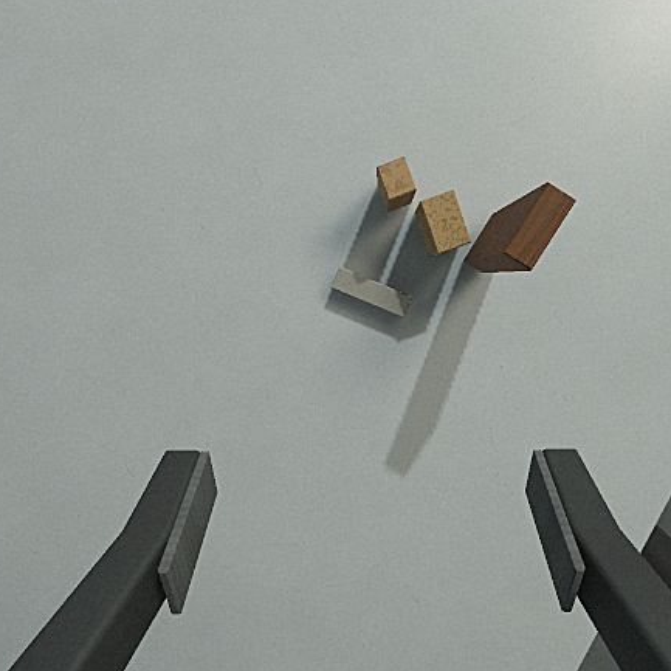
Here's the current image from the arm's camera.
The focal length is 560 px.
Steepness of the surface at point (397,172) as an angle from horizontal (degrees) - 0°
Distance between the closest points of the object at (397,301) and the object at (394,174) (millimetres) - 51 mm
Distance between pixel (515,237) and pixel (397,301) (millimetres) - 141 mm
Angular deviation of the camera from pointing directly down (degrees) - 8°
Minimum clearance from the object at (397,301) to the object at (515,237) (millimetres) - 46 mm
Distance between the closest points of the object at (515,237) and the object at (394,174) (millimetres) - 56 mm
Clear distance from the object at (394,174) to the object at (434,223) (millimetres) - 7 mm
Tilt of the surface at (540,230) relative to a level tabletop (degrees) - 0°
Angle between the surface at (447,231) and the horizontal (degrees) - 0°
